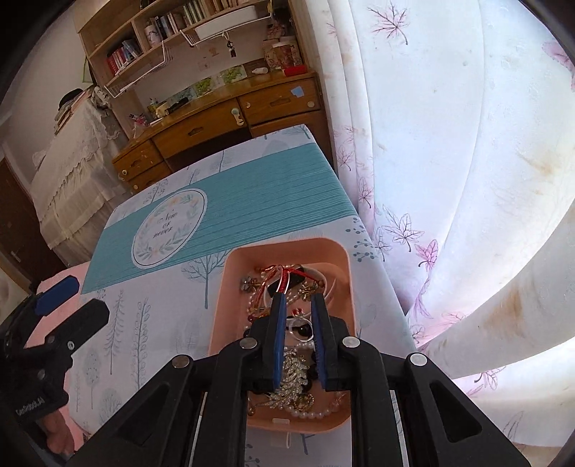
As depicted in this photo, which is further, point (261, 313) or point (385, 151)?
point (385, 151)

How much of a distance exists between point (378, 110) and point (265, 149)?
277 millimetres

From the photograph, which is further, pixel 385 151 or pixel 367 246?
pixel 385 151

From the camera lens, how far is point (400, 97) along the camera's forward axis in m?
0.218

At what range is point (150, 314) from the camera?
10.71 inches

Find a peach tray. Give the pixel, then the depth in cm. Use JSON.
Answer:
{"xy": [233, 269], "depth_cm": 24.1}

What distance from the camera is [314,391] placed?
17.0 centimetres

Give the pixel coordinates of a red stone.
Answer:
(300, 315)

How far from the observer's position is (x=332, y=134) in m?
0.716

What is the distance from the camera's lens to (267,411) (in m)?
0.161

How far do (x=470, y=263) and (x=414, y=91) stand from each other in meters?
0.213

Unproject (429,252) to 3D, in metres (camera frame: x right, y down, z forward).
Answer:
(0.264, 0.012, 0.382)

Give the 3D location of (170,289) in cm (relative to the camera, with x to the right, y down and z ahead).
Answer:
(-19.1, 6.5, 29.1)

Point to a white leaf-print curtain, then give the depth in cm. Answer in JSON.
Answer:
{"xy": [449, 179], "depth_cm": 23.7}

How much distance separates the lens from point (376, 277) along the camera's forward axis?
23.1cm

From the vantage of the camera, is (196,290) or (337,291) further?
(196,290)

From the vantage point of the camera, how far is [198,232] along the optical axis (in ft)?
1.145

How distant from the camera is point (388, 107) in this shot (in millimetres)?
247

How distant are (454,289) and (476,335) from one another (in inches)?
3.99

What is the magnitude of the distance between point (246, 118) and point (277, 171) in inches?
26.71
